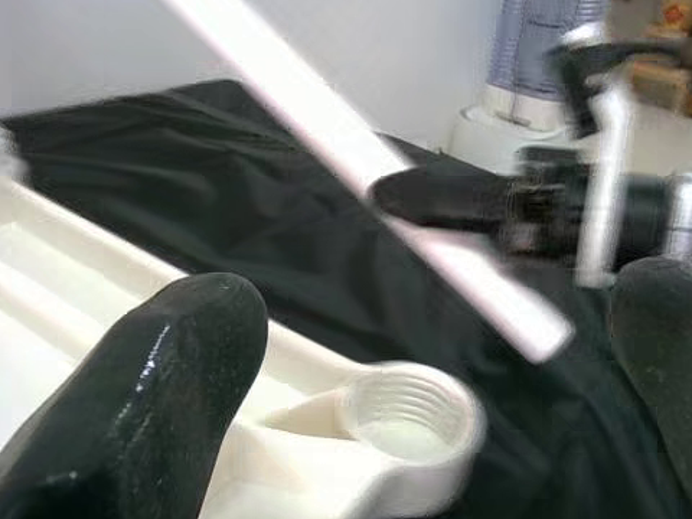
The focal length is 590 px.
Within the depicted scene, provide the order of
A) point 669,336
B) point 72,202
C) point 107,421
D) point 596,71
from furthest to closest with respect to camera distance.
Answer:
point 72,202 → point 596,71 → point 669,336 → point 107,421

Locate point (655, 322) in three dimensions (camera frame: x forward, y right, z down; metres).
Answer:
(0.088, 0.048, 0.010)

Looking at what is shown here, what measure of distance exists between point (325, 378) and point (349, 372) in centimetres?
1.4

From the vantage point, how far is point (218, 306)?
0.087 m

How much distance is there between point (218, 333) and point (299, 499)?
17.0cm

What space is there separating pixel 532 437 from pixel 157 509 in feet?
0.871

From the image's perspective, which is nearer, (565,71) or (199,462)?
(199,462)

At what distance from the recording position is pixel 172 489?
7.1cm

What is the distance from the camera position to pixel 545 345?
0.946 ft

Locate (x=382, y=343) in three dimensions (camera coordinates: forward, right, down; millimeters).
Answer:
(359, 22, 51)

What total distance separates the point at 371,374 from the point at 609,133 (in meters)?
0.150

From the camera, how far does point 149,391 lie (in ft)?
0.216

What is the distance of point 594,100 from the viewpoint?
24.4 cm

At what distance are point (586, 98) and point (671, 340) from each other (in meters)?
0.190

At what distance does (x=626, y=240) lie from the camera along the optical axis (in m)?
0.242

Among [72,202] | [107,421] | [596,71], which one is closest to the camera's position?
[107,421]

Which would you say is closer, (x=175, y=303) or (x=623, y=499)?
(x=175, y=303)

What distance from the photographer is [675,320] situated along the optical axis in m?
0.082

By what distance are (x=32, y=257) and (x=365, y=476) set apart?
0.848ft

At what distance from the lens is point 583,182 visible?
24.5 centimetres

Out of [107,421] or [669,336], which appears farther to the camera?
[669,336]

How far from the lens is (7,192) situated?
39.4 cm

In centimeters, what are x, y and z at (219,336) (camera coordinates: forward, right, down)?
(8.6, -1.8, 1.1)
